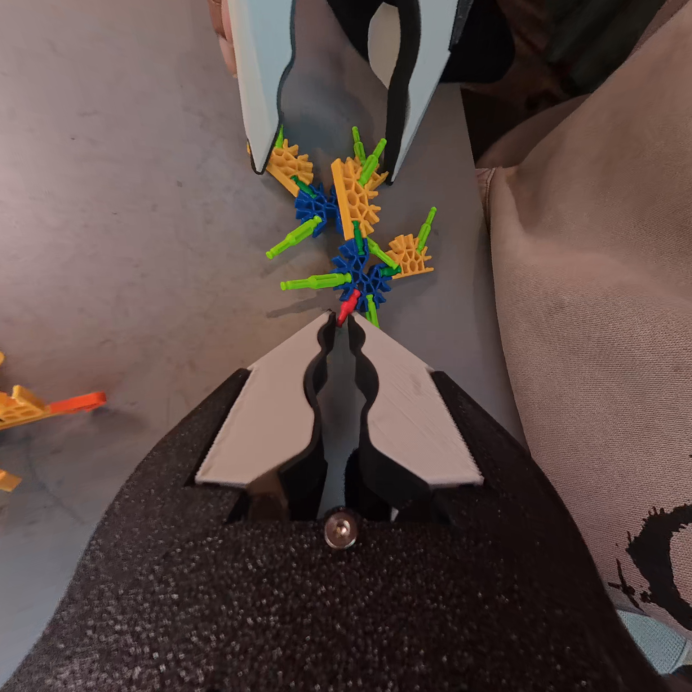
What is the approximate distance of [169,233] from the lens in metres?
0.138

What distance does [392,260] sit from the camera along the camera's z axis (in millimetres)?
159

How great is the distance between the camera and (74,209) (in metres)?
0.126

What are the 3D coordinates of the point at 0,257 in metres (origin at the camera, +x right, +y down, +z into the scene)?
(-0.136, -0.035, 0.114)

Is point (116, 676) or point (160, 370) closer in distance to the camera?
point (116, 676)

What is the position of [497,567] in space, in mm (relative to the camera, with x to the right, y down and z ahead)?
(25, 36, 47)

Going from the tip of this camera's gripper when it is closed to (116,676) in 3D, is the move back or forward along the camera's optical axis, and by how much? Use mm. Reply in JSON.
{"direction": "back", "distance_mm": 115}

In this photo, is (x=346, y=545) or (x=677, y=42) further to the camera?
(x=677, y=42)

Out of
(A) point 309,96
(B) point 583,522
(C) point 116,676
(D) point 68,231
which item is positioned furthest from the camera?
(A) point 309,96

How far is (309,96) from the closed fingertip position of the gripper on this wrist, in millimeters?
151

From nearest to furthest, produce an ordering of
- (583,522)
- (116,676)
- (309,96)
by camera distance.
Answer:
(116,676), (583,522), (309,96)

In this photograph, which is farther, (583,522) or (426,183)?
(426,183)

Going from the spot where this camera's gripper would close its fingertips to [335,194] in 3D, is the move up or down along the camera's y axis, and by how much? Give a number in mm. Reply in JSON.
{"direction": "up", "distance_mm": 70}

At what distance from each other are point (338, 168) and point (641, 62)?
17.5 cm

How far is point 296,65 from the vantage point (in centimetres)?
18.8

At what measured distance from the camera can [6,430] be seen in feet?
0.342

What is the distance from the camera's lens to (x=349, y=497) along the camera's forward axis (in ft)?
0.463

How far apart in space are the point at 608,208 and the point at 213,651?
227 millimetres

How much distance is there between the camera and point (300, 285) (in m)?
0.140

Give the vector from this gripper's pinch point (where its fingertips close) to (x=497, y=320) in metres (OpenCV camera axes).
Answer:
(0.106, -0.003, 0.050)

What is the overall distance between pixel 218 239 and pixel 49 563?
0.142 meters

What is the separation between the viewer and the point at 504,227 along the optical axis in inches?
7.87

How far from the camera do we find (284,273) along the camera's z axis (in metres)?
0.155

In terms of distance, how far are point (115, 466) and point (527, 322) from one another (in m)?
0.212

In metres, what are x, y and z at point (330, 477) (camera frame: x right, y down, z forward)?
(-0.008, 0.063, 0.140)

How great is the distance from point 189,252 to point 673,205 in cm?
22.4

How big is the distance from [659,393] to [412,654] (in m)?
0.154
